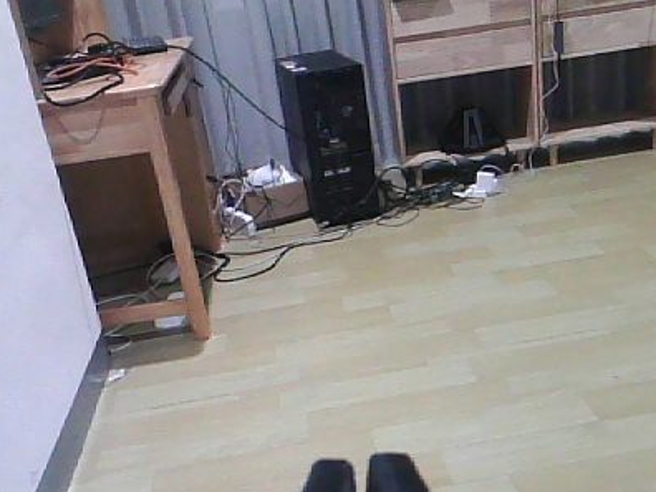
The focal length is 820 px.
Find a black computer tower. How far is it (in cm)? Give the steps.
Position in the image: (322, 85)
Opposite edges: (316, 53), (344, 223)
Span in the image = sqrt((344 - 316)^2 + (223 - 53)^2) = 172 px
Physical span ≈ 65.4 cm
Depth = focal length * physical span / span in the image = 820 * 65.4 / 172 = 311.8 cm
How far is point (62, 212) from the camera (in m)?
2.08
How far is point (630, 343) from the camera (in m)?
2.05
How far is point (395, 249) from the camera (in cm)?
287.3
